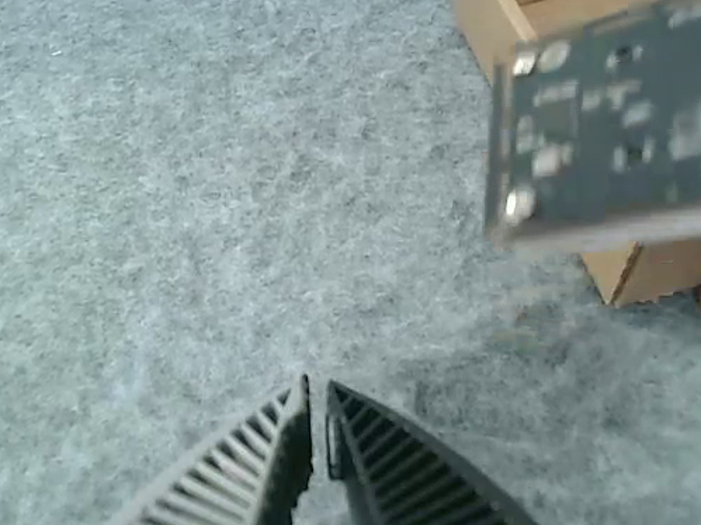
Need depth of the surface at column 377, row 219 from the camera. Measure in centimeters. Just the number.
20.9
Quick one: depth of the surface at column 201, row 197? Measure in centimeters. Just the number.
22.1
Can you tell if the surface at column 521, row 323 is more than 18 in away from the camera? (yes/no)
No
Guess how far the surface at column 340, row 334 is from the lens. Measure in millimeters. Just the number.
189
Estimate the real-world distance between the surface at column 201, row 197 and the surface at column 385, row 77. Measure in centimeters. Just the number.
8.4
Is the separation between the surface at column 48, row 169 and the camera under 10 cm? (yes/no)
No
